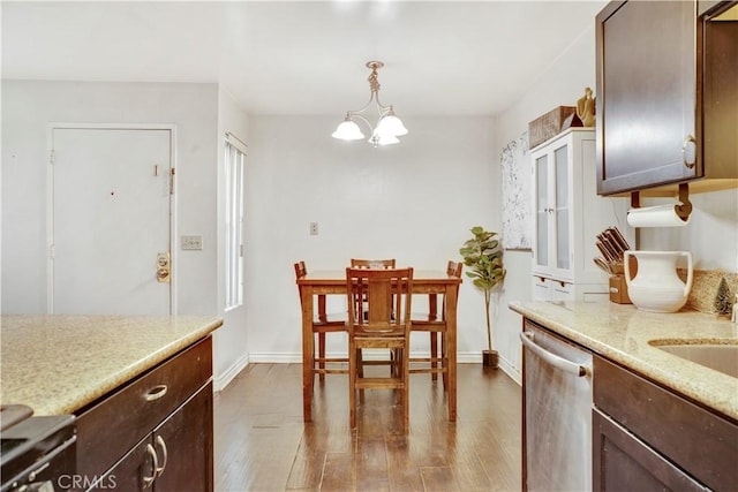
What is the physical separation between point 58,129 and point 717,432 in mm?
4130

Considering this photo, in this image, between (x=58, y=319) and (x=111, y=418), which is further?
(x=58, y=319)

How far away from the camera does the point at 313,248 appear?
428cm

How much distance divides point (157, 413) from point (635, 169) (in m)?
1.63

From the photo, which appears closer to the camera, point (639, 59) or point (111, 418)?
point (111, 418)

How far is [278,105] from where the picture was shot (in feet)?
12.9

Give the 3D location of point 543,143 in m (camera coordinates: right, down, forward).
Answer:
(0.99, -0.58, 2.51)

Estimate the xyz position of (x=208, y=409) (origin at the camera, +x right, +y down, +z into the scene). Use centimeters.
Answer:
(-52, 53, 143)

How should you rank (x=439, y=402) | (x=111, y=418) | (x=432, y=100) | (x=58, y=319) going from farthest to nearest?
(x=432, y=100), (x=439, y=402), (x=58, y=319), (x=111, y=418)

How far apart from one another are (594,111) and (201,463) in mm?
2219

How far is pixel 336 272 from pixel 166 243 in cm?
133

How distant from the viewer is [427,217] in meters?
4.30

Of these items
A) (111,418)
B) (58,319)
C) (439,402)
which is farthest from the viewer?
(439,402)

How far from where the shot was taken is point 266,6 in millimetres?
2234

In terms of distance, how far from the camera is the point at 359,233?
14.1 ft

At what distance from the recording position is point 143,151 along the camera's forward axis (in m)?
3.40

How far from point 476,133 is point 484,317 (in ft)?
5.86

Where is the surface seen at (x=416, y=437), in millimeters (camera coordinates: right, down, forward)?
(279, 1114, 2576)

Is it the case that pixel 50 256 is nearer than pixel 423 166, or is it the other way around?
pixel 50 256

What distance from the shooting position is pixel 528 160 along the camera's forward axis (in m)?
3.40

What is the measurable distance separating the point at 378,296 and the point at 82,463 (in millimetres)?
1965

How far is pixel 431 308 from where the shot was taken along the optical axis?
3.40m

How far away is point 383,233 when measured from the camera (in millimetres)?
4305
